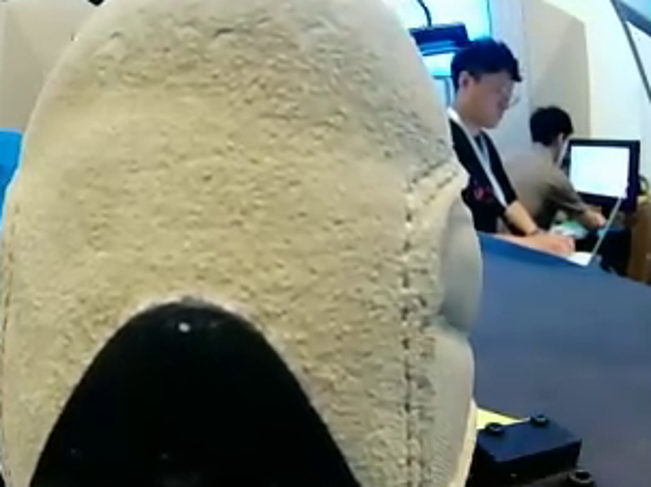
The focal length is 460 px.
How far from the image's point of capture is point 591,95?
2.66m

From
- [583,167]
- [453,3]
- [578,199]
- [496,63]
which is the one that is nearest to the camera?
[496,63]

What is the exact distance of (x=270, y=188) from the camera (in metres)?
0.05

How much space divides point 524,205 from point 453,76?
77.2cm

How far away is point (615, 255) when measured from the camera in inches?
83.40

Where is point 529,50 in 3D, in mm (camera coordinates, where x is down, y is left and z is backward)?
(-1083, -1229, -2303)

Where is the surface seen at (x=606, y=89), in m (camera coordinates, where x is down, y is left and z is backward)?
(-0.984, -1.951, -2.535)

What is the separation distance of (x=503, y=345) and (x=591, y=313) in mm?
102

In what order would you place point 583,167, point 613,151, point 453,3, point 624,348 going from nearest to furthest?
point 624,348, point 453,3, point 613,151, point 583,167

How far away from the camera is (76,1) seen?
2137 mm

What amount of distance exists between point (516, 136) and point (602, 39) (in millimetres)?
1299

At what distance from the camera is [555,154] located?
6.145 feet

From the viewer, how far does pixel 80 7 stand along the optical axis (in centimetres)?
215.2

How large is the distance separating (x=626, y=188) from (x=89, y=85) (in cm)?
254.8

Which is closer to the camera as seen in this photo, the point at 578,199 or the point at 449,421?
the point at 449,421

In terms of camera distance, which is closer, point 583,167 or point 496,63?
point 496,63

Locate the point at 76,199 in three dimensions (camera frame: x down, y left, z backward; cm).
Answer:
(-0.5, 3.0, -4.9)

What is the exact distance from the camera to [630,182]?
197.4 centimetres

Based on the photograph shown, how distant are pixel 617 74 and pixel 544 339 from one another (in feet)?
10.17

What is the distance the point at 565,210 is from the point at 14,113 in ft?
9.84

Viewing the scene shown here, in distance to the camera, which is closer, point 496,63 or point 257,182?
point 257,182

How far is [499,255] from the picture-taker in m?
0.46

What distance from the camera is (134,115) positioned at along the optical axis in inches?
1.94
